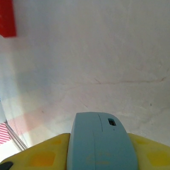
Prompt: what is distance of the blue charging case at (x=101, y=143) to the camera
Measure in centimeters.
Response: roughly 7.0 centimeters

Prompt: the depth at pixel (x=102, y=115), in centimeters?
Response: roughly 9.3 centimeters

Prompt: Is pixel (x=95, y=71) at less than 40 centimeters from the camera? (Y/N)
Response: Y

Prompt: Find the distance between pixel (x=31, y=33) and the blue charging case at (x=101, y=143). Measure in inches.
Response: roughly 8.0 inches

